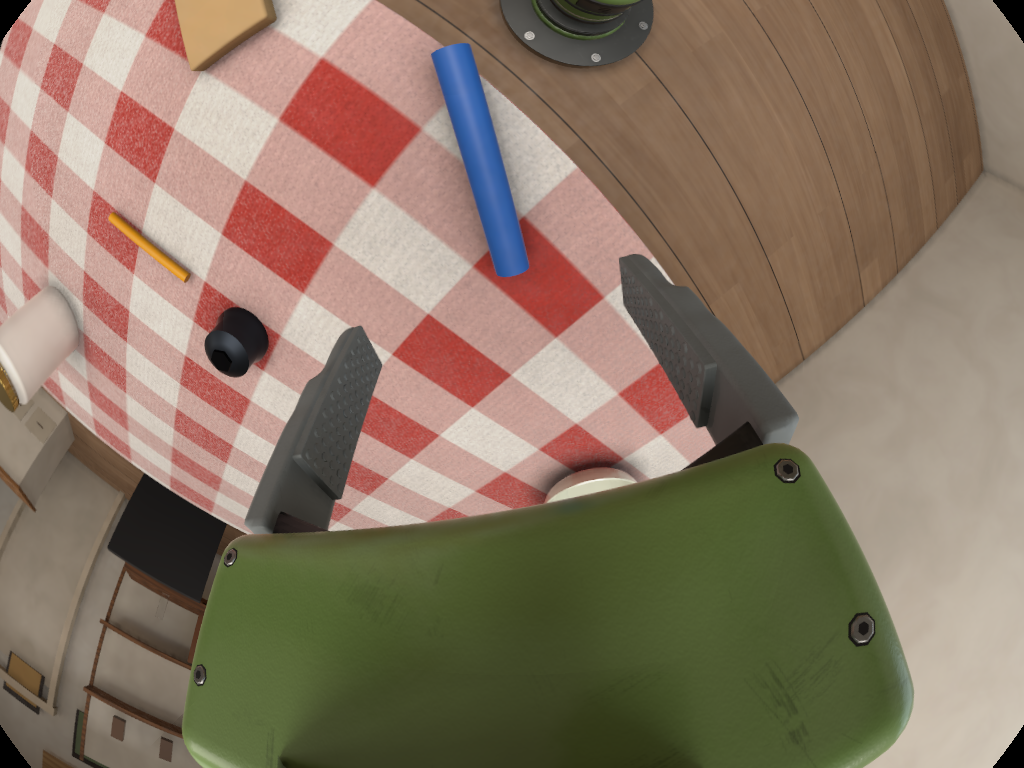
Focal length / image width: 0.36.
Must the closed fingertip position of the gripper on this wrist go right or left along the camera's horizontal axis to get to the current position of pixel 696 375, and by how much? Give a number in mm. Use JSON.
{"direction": "right", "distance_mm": 53}

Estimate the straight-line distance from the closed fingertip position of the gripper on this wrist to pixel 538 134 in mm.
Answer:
245

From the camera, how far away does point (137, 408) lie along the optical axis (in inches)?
17.81

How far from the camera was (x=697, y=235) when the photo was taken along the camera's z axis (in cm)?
108.5

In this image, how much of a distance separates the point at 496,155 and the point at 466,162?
26 mm

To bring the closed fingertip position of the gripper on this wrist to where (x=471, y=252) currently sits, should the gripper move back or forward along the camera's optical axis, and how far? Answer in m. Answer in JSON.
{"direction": "forward", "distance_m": 0.213}

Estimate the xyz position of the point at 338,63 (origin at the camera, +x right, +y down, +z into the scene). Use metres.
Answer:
(-0.156, -0.289, 0.219)

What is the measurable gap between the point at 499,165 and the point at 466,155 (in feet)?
0.097

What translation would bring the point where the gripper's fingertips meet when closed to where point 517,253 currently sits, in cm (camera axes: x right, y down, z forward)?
(1.3, -9.3, 18.5)

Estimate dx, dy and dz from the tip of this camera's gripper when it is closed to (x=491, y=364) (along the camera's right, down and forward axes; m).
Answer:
(-0.017, 0.004, 0.303)

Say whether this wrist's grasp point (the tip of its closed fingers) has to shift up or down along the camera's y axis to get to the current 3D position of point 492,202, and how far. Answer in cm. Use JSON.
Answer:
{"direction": "up", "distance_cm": 12.9}

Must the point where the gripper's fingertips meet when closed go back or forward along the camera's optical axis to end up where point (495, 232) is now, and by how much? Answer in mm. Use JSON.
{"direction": "forward", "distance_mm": 170}

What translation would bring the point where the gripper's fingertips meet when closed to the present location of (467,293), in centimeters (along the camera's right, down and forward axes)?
(-3.9, -6.8, 24.2)

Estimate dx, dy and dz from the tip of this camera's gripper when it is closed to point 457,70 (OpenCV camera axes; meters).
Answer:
(-0.035, -0.220, 0.074)

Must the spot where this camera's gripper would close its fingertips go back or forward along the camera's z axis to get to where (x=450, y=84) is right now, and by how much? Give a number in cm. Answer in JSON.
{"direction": "forward", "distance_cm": 8.3}

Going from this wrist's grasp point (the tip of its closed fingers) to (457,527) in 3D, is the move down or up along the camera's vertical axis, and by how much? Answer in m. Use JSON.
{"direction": "down", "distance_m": 0.048}

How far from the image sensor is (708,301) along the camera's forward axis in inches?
49.24

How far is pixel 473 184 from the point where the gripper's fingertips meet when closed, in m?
0.207

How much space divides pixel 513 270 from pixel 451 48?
211mm

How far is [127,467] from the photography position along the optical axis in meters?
1.771
